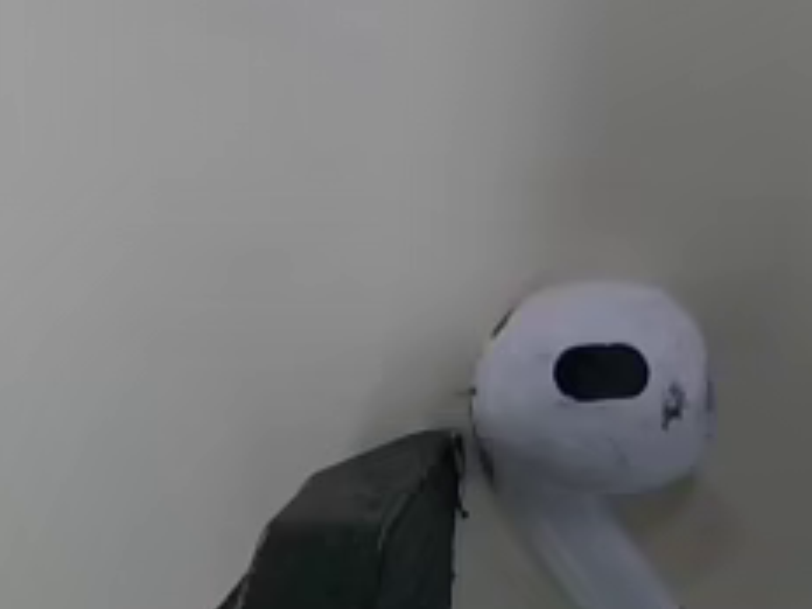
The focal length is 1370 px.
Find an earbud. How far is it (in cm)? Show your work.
Location: (596, 379)
Edge pixels: (578, 606), (603, 285)
Size in the image = sqrt((603 - 578)^2 + (606 - 285)^2) = 322 px
Actual size: about 2.5 cm
Distance = focal length * actual size / size in the image = 1370 * 2.5 / 322 = 10.6 cm
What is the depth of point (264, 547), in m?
0.08
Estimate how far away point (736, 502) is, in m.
0.10
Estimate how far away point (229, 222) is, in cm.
9.7
